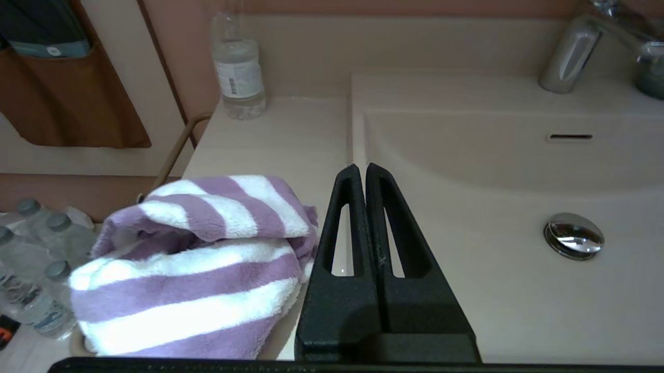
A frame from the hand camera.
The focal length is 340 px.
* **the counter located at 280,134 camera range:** 51.4 cm.
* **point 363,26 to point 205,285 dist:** 41.8 cm.
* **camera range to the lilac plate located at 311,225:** No lilac plate in this image.
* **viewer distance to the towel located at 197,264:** 26.6 cm.
